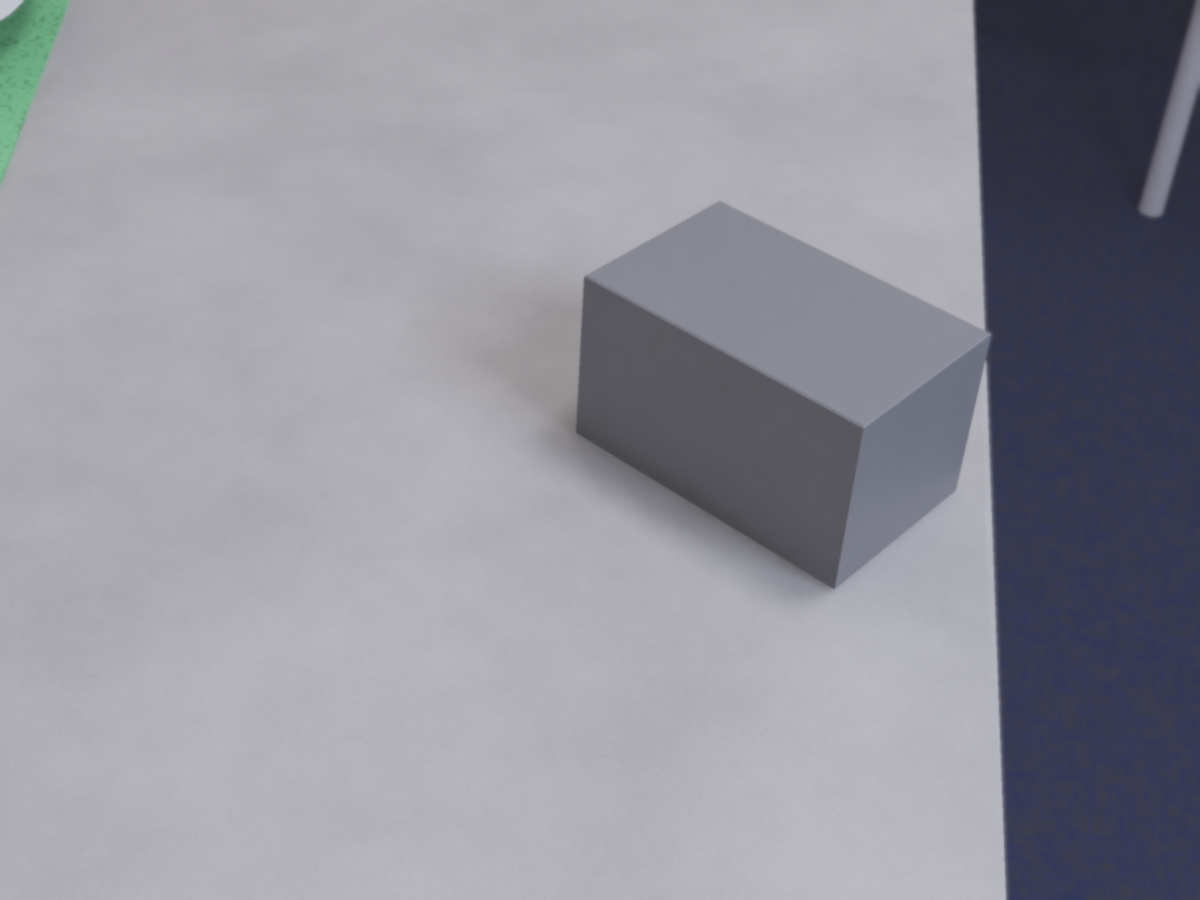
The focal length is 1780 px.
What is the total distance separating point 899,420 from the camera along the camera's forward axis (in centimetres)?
40.9

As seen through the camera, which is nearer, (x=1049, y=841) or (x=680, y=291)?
(x=680, y=291)

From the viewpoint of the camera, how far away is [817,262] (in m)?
0.447

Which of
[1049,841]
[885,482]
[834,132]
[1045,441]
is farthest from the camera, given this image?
[1045,441]

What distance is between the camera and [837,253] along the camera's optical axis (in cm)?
54.5

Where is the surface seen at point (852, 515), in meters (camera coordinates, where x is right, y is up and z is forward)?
(0.059, -0.015, 0.414)

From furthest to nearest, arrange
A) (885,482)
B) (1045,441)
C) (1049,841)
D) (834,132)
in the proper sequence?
(1045,441), (1049,841), (834,132), (885,482)

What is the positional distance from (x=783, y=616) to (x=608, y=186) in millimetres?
199

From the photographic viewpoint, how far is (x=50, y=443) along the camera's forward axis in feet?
1.494

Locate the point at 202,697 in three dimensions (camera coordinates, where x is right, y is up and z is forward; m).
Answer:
(-0.087, -0.054, 0.390)

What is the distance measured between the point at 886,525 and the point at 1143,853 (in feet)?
3.452

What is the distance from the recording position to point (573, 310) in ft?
1.686

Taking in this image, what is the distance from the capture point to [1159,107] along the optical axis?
236.1cm

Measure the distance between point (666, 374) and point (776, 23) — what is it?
0.280 m

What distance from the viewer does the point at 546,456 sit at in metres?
0.461

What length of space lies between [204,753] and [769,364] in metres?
0.153

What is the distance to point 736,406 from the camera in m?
0.421

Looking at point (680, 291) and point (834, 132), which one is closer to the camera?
point (680, 291)

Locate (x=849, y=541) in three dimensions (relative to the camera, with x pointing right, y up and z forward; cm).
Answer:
(5.9, -2.2, 41.9)

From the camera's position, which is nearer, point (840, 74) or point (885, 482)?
point (885, 482)

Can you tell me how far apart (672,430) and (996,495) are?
52.07 inches

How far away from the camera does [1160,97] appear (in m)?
2.384

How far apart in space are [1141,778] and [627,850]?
117.5 centimetres
